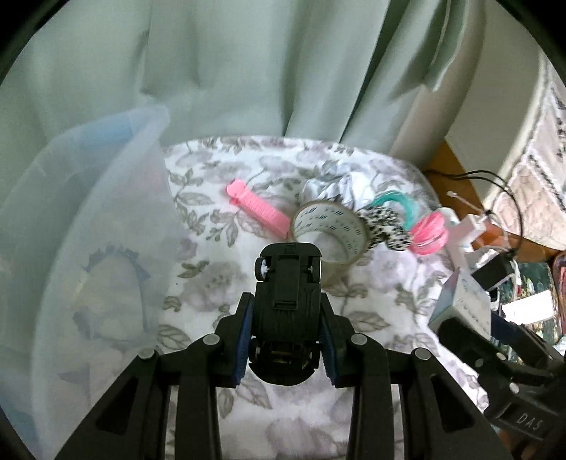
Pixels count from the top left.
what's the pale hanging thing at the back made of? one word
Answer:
Fabric
How far apart are the black toy car seen at column 285, row 294 and the point at column 320, row 311 in real space, point to point? Tell me briefly.
Answer:
Approximately 0.8 inches.
What's nearer the camera in this picture, the black toy car seen at column 285, row 294 or the curtain seen at column 248, row 71? Tell me briefly.
Answer:
The black toy car, it seems.
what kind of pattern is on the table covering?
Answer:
It has a grey floral and leaf print on a white background.
From this vantage point, how far off is the point at column 320, row 311? Tell me briefly.
Answer:
The depth is 4.0 inches.
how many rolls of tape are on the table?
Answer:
just one
